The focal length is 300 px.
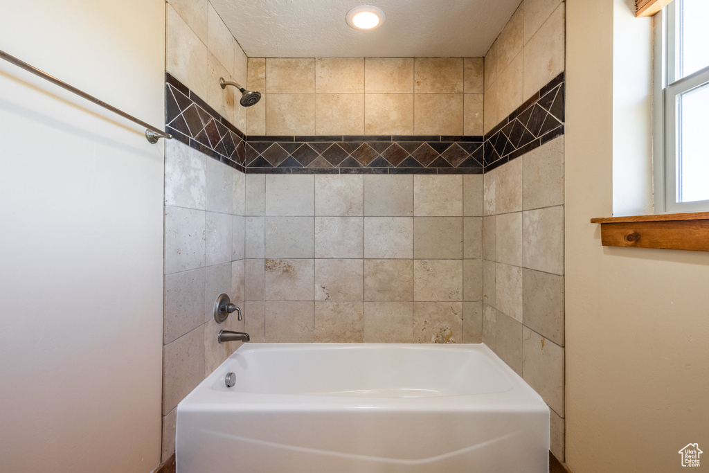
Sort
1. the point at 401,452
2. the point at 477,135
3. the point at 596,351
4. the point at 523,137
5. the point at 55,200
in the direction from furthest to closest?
1. the point at 477,135
2. the point at 523,137
3. the point at 401,452
4. the point at 596,351
5. the point at 55,200

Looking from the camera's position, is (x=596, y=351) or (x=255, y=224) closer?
(x=596, y=351)

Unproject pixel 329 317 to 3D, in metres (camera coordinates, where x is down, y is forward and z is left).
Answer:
(0.54, 1.99, 0.17)

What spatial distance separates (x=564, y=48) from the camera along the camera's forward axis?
3.94ft

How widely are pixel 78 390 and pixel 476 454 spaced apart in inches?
56.8

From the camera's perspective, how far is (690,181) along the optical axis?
33.8 inches

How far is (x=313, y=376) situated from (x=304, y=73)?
2.00 metres

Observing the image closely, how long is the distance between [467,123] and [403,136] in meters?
0.44

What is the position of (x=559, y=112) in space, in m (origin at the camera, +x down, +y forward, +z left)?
(-0.51, 1.22, -0.85)

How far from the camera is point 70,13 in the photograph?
32.6 inches

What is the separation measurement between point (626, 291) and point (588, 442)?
600mm

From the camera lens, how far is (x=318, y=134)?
1.98 metres

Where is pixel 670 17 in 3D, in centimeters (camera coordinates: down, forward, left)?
(-68, 92, -98)

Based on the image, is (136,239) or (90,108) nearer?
(90,108)

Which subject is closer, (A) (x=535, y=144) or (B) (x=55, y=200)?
(B) (x=55, y=200)

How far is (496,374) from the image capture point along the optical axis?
161 cm

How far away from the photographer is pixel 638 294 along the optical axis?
0.89 meters

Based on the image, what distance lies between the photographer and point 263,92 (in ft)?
6.56

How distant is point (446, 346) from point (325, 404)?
99cm

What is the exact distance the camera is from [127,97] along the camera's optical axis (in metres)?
1.03

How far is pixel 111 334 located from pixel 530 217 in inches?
69.0

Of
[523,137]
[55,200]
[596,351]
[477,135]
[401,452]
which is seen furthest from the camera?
[477,135]

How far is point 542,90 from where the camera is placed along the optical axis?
1340mm
